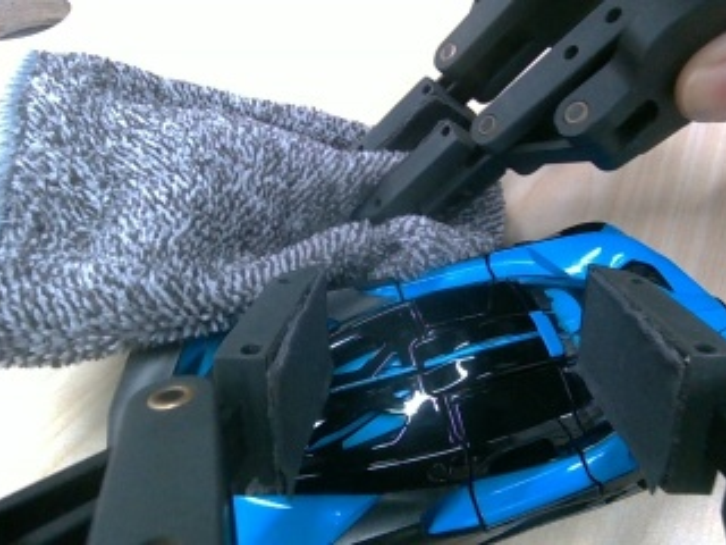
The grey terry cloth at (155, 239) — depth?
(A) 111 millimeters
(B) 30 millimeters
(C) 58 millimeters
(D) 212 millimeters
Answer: (A) 111 millimeters
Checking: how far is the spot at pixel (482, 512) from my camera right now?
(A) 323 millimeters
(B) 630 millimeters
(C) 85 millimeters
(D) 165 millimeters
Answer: (C) 85 millimeters
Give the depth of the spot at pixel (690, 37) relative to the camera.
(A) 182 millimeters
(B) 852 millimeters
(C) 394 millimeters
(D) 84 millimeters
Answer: (D) 84 millimeters
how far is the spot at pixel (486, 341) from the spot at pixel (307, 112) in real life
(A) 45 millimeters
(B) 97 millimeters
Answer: (B) 97 millimeters
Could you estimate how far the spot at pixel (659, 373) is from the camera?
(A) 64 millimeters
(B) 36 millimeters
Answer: (A) 64 millimeters
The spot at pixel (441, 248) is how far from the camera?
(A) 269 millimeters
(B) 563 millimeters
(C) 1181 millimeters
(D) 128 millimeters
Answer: (D) 128 millimeters
